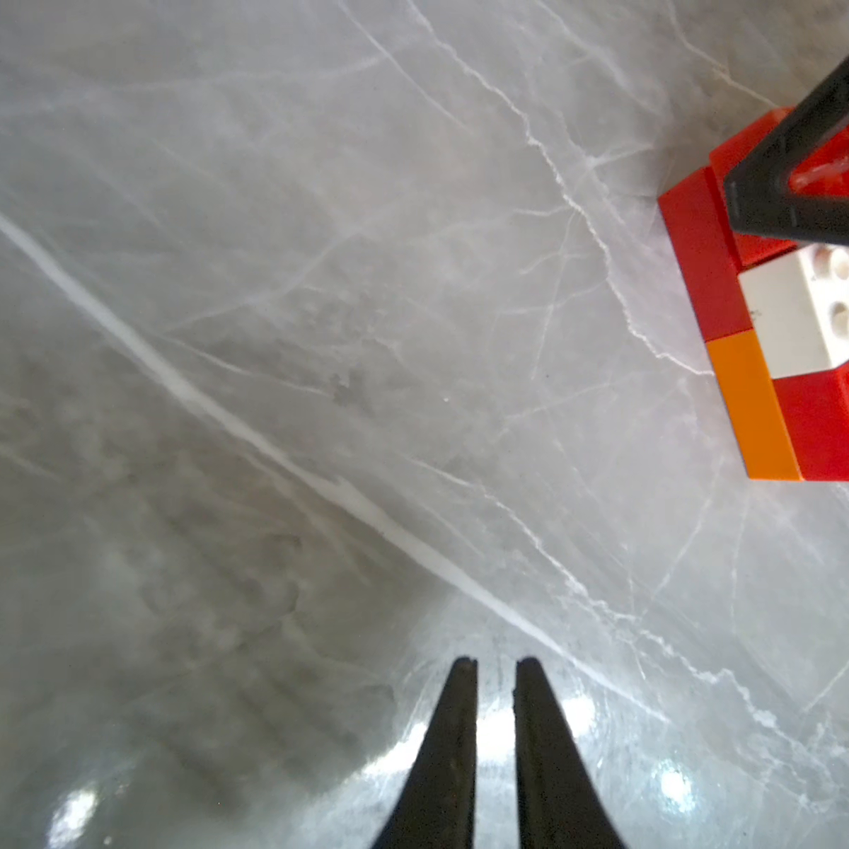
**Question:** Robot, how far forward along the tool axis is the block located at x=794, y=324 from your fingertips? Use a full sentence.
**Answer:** Along the gripper's pointing direction, the block located at x=794, y=324 lies ahead of the fingertips by 7.1 cm.

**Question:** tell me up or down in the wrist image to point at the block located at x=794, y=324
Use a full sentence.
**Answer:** Per the wrist feed, pointing the jaws at the block located at x=794, y=324 needs a move up.

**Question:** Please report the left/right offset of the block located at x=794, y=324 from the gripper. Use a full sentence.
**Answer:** The side offset from the fingertips to the block located at x=794, y=324 works out to 8.7 cm to the right.

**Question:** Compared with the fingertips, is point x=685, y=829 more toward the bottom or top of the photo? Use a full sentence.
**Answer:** Point x=685, y=829 is nearer the bottom of the photo than the fingertips.

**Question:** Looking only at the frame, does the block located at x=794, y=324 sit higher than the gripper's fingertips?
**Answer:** Yes.

